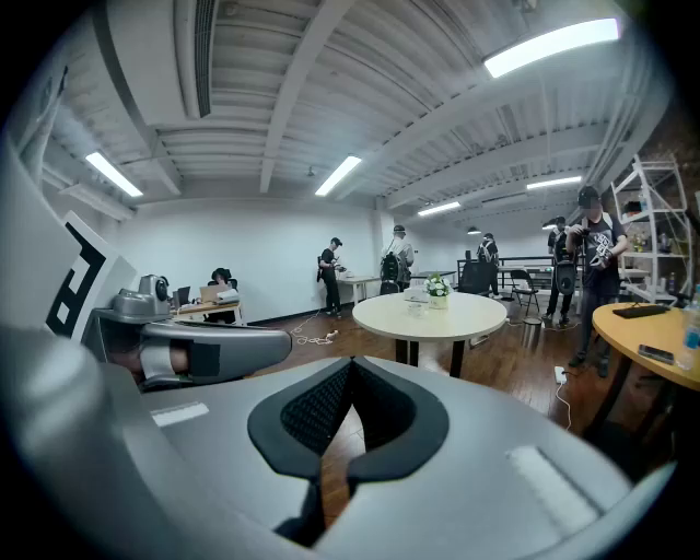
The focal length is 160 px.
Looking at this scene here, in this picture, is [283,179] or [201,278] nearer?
[201,278]

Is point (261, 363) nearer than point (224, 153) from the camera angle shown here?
Yes

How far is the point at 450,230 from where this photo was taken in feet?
19.188

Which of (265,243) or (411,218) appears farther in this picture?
(411,218)

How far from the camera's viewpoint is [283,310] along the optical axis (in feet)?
10.551

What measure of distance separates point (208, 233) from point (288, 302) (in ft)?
6.743

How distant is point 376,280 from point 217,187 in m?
3.715

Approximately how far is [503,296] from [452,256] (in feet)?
12.473

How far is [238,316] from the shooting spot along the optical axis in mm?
1608

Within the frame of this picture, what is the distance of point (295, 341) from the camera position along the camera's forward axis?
88.72 inches

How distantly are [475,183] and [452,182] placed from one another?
4.432 ft

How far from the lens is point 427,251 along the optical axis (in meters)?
5.434

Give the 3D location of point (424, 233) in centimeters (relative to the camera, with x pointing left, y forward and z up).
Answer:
(-247.3, 538.2, 150.2)

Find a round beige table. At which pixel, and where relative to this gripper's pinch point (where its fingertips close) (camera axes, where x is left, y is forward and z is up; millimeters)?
(482,317), offset (-647, 577, -151)

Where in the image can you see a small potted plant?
[439, 288]

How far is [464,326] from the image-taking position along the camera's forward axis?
0.639m

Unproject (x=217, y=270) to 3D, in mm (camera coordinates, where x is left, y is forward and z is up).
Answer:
(2156, 2163, 93)

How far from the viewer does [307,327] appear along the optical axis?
2.771 metres

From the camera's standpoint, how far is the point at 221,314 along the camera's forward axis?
171.0cm
